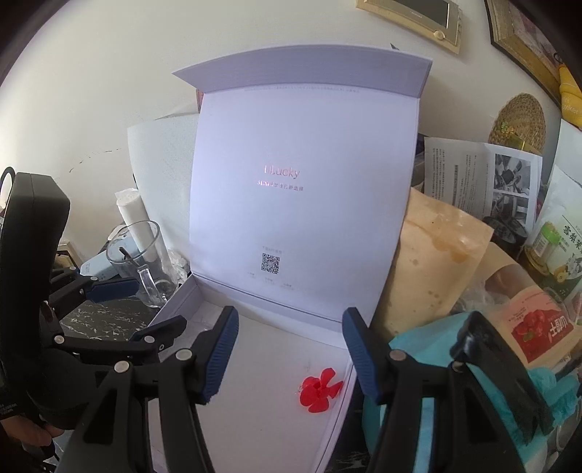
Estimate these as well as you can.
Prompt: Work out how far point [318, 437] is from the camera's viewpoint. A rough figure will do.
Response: 17 centimetres

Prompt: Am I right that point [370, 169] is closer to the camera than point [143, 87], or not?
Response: yep

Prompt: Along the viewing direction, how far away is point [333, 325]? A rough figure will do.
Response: 22 centimetres

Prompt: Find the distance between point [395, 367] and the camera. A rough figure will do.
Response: 7 centimetres

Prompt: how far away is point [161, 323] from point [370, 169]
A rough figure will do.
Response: 20 centimetres

